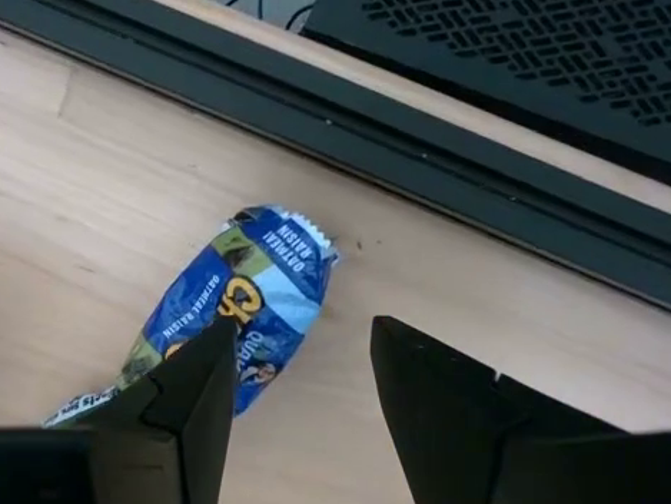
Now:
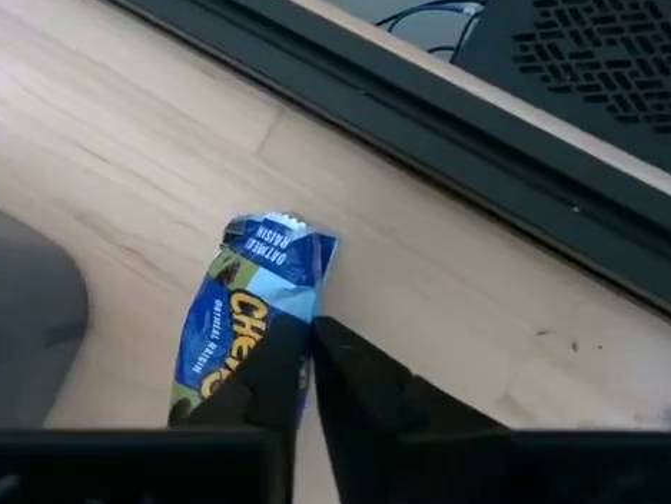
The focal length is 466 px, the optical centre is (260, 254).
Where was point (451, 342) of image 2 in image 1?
hidden
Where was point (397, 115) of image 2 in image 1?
[174, 62]
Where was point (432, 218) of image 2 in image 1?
[229, 155]
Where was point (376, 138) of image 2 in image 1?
[160, 85]
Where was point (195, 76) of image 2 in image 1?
out of view
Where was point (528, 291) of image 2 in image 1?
[318, 208]
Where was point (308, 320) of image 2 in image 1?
on the gripper
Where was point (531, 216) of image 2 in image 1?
[299, 140]
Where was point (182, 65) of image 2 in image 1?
out of view
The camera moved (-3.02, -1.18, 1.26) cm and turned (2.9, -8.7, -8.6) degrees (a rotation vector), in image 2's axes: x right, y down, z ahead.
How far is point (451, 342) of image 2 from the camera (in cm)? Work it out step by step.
Same point in image 1: hidden, so can't triangulate
Estimated depth ≈ 12.2 cm
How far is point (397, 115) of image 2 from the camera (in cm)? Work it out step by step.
Same point in image 1: (174, 62)
Lens distortion: small
Corrected for the turn = (174, 62) rotated by (-2.9, 8.7, 8.6) degrees = (273, 86)
Disparity in x = 273 - 397 = -124 px
Pixels from centre = 273 - 260 = 13 px
Depth = (focal length * move right - pixels from centre * move ahead) / disparity = (466 * (-3.02) - 13 * 1.26) / (-124) = (-1407.32 - 16.38) / (-124) = -1423.7 / (-124) = 11.5 cm
